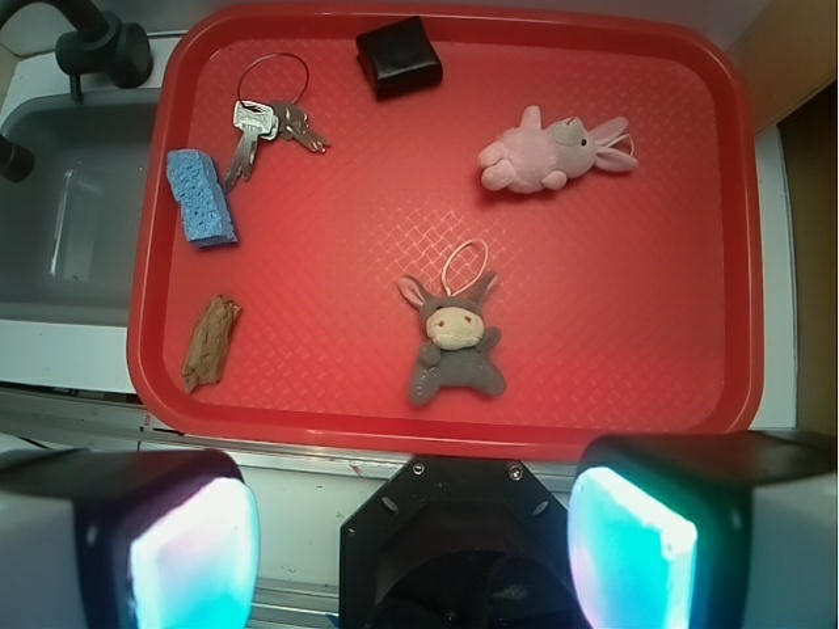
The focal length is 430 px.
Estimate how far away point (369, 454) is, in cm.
27.7
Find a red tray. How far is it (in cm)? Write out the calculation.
Pixel: (734, 261)
Opposite edges: (143, 213), (757, 248)
Apparent size = √((757 − 143)² + (248 − 213)²) = 615 px
Physical size ≈ 40.5 cm
Distance = focal length × physical size ÷ apparent size = 430 × 40.5 ÷ 615 = 28.3 cm
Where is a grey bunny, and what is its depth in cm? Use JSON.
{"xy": [454, 338], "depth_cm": 24.5}
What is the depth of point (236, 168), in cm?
29.3
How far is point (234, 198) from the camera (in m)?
0.294
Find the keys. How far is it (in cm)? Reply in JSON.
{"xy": [269, 125], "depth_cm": 28.9}
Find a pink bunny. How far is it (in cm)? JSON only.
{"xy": [551, 153], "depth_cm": 26.0}
